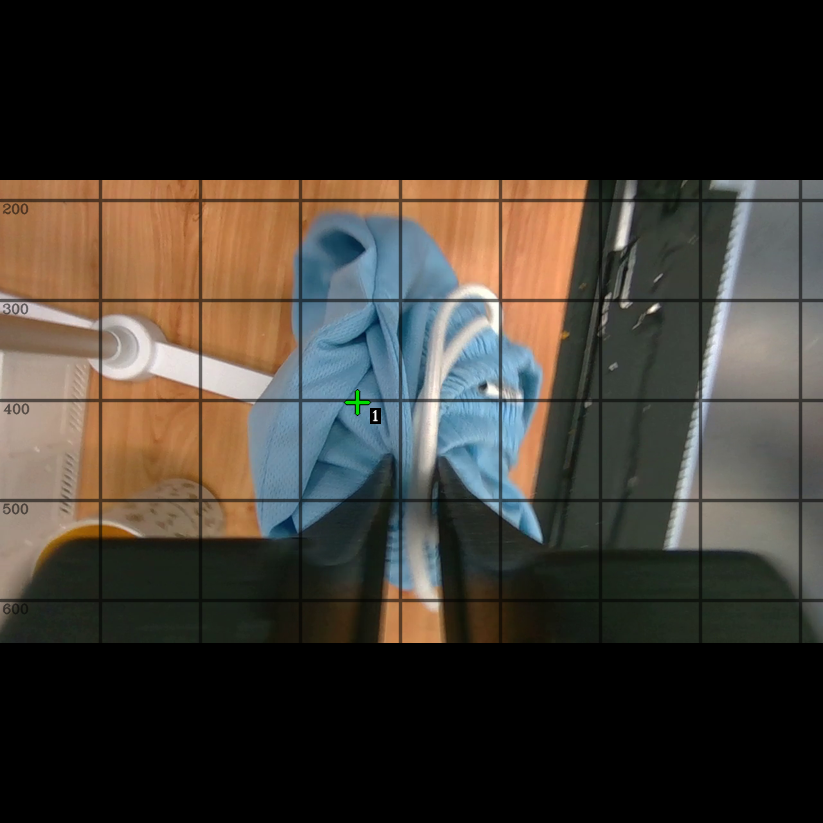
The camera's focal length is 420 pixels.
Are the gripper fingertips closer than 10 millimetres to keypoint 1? no
